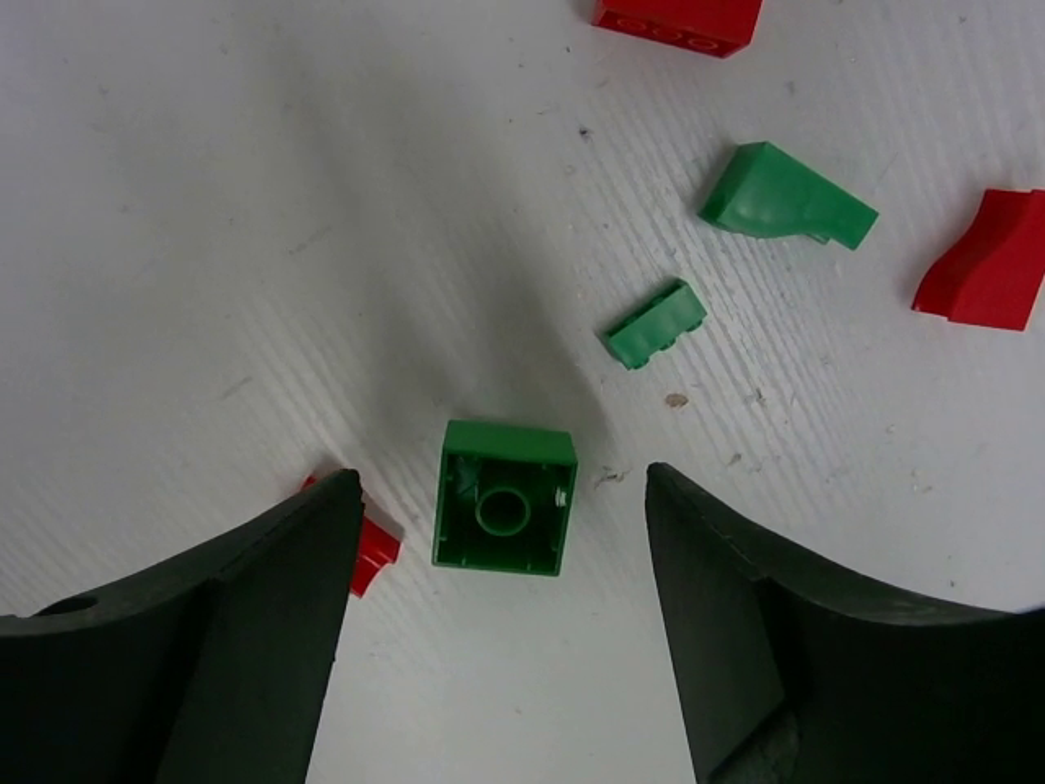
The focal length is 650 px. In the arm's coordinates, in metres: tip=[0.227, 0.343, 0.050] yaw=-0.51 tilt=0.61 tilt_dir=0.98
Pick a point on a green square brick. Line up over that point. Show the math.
Green square brick: at (503, 498)
Spot straight below the gripper: (503, 472)
Gap right in the image ≈ 0.000 m
Gap up in the image ≈ -0.010 m
Image right, in the arm's axes = (cos(yaw), sin(yaw)) = (cos(-0.51), sin(-0.51)) = (0.873, -0.488)
Image up, in the arm's axes = (-sin(yaw), cos(yaw)) = (0.488, 0.873)
Move = gap right × image right + gap up × image up = 0.000 × (0.873, -0.488) + (-0.010) × (0.488, 0.873) = (-0.005, -0.009) m
New position = tip + move = (0.227, 0.343) + (-0.005, -0.009) = (0.222, 0.334) m
Distance to move = √((-0.005)² + (-0.009)²) = 0.010 m
Lined up before moving (within 0.02 m)? 0.010 < 0.02, so yes
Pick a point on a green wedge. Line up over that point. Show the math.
Green wedge: at (784, 196)
Spot straight below the gripper: (503, 472)
Gap right in the image ≈ 0.064 m
Gap up in the image ≈ 0.062 m
Image right, in the arm's axes = (cos(yaw), sin(yaw)) = (cos(-0.51), sin(-0.51)) = (0.873, -0.488)
Image up, in the arm's axes = (-sin(yaw), cos(yaw)) = (0.488, 0.873)
Move = gap right × image right + gap up × image up = 0.064 × (0.873, -0.488) + 0.062 × (0.488, 0.873) = (0.086, 0.023) m
New position = tip + move = (0.227, 0.343) + (0.086, 0.023) = (0.313, 0.366) m
Distance to move = √(0.086² + 0.023²) = 0.089 m
Lined up before moving (within 0.02 m)? 0.089 ≥ 0.02, so no
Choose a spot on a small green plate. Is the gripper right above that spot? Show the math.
Small green plate: at (653, 324)
Spot straight below the gripper: (503, 472)
Gap right in the image ≈ 0.038 m
Gap up in the image ≈ 0.033 m
Image right, in the arm's axes = (cos(yaw), sin(yaw)) = (cos(-0.51), sin(-0.51)) = (0.873, -0.488)
Image up, in the arm's axes = (-sin(yaw), cos(yaw)) = (0.488, 0.873)
Move = gap right × image right + gap up × image up = 0.038 × (0.873, -0.488) + 0.033 × (0.488, 0.873) = (0.049, 0.010) m
New position = tip + move = (0.227, 0.343) + (0.049, 0.010) = (0.276, 0.353) m
Distance to move = √(0.049² + 0.010²) = 0.050 m
Lined up (within 0.02 m)? 0.050 ≥ 0.02, so no
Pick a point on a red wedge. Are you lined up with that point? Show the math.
Red wedge: at (988, 260)
Spot straight below the gripper: (503, 472)
Gap right in the image ≈ 0.114 m
Gap up in the image ≈ 0.048 m
Image right, in the arm's axes = (cos(yaw), sin(yaw)) = (cos(-0.51), sin(-0.51)) = (0.873, -0.488)
Image up, in the arm's axes = (-sin(yaw), cos(yaw)) = (0.488, 0.873)
Move = gap right × image right + gap up × image up = 0.114 × (0.873, -0.488) + 0.048 × (0.488, 0.873) = (0.123, -0.014) m
New position = tip + move = (0.227, 0.343) + (0.123, -0.014) = (0.350, 0.329) m
Distance to move = √(0.123² + (-0.014)²) = 0.124 m
Lined up (within 0.02 m)? 0.124 ≥ 0.02, so no
